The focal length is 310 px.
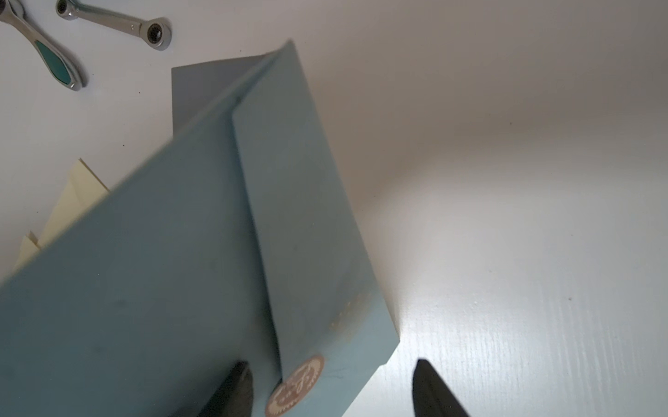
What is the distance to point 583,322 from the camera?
200 millimetres

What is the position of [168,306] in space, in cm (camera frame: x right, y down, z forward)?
(-3.7, 2.0, 6.9)

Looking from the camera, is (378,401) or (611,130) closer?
(611,130)

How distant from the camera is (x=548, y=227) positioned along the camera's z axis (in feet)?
0.667

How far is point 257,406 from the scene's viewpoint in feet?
0.366

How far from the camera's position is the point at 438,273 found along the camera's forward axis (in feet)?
0.727

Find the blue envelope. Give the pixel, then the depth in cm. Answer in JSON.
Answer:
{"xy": [165, 292], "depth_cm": 6.7}

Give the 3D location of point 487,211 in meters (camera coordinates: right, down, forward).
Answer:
(0.103, 0.002, 0.212)

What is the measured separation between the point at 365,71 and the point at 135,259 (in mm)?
209

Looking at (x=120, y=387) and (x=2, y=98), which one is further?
(x=2, y=98)

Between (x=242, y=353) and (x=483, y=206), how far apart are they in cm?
18.0

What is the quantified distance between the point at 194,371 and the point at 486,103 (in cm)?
21.7

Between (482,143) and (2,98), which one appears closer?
(482,143)

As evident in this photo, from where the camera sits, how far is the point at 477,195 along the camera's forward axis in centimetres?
21.3

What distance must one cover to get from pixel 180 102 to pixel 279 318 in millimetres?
244

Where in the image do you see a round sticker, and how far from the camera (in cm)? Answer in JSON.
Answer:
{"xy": [295, 386], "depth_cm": 13.1}

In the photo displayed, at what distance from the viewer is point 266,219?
0.274 feet

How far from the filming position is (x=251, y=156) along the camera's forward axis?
0.241 ft

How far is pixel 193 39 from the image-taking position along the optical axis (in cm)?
26.9
